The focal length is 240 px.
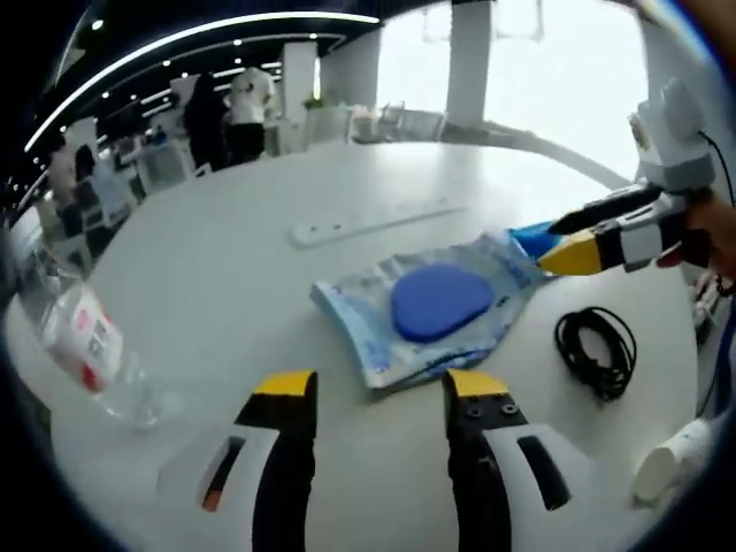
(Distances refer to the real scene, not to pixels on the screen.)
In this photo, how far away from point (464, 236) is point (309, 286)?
0.22m

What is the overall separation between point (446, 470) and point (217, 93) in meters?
2.66

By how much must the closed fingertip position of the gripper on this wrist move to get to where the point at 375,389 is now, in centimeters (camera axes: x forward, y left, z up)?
(1.8, -0.1, -2.5)

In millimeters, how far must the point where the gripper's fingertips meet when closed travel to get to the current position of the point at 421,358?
54

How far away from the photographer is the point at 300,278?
0.24 m

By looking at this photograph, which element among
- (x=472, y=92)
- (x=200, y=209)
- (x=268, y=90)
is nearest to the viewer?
(x=200, y=209)

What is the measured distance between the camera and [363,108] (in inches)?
107.30

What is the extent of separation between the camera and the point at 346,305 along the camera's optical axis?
195 millimetres

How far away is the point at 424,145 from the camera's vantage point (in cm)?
91.5

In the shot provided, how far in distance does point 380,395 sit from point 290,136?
2787mm

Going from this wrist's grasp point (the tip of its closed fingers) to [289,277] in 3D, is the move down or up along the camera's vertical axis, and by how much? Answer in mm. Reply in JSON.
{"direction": "up", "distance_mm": 43}

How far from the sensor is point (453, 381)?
3.76 inches

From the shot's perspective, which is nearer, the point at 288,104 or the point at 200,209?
the point at 200,209

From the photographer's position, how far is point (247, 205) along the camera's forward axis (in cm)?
39.9

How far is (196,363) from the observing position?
0.15 meters

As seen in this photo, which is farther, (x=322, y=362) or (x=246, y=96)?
(x=246, y=96)

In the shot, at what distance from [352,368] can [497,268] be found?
18.1 cm

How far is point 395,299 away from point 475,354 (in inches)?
3.21

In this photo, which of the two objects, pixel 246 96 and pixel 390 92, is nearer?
pixel 246 96

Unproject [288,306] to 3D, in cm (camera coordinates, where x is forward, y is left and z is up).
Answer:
(21.5, 8.3, -3.4)

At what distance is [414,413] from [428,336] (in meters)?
0.06

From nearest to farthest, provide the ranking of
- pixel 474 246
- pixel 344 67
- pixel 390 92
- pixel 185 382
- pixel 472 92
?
1. pixel 185 382
2. pixel 474 246
3. pixel 472 92
4. pixel 390 92
5. pixel 344 67

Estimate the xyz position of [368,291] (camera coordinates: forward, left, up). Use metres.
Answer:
(0.218, 0.008, -0.019)

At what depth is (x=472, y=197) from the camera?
1.489 feet

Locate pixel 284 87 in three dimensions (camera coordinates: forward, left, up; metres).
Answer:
(3.815, 1.956, 3.844)

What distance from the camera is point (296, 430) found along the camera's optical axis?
66mm

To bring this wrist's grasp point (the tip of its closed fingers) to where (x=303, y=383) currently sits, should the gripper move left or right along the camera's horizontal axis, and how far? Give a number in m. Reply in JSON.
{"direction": "left", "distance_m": 0.030}
